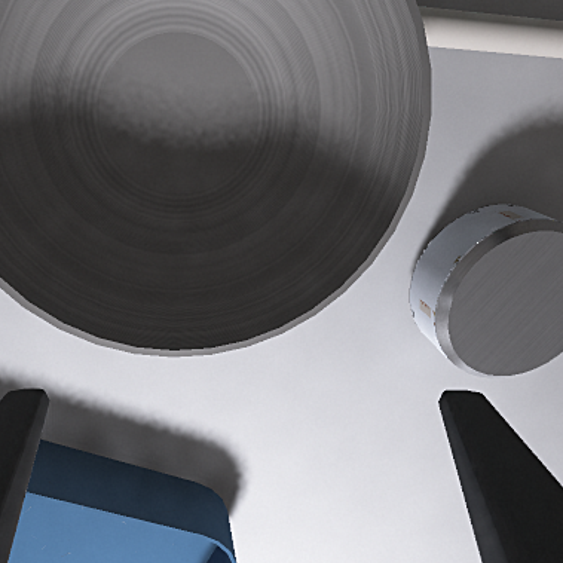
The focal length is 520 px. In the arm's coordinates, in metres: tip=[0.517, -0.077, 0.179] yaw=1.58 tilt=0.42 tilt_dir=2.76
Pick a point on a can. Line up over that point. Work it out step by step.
Can: at (504, 290)
Where the gripper would land: (190, 209)
Error right in the picture ≈ 0.143 m
Error up in the picture ≈ -0.038 m
Picture right, in the arm's axes = (cos(yaw), sin(yaw)) = (cos(1.58), sin(1.58)) = (-0.009, 1.000)
Picture up, in the arm's axes = (-sin(yaw), cos(yaw)) = (-1.000, -0.009)
Move = error right × picture right + error up × picture up = 0.143 × (-0.009, 1.000) + (-0.038) × (-1.000, -0.009) = (0.037, 0.143) m
Target = tip + move = (0.517, -0.077) + (0.037, 0.143) = (0.554, 0.066) m
Length of the move = √(0.037² + 0.143²) = 0.148 m
Already lined up (within 0.02 m)? 0.148 ≥ 0.02, so no
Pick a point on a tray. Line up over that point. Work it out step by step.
Tray: at (52, 545)
Where the gripper would land: (190, 209)
Error right in the picture ≈ -0.088 m
Error up in the picture ≈ -0.197 m
Picture right, in the arm's axes = (cos(yaw), sin(yaw)) = (cos(1.58), sin(1.58)) = (-0.009, 1.000)
Picture up, in the arm's axes = (-sin(yaw), cos(yaw)) = (-1.000, -0.009)
Move = error right × picture right + error up × picture up = -0.088 × (-0.009, 1.000) + (-0.197) × (-1.000, -0.009) = (0.198, -0.086) m
Target = tip + move = (0.517, -0.077) + (0.198, -0.086) = (0.715, -0.163) m
Length of the move = √(0.198² + (-0.086)²) = 0.216 m
Already lined up (within 0.02 m)? 0.216 ≥ 0.02, so no
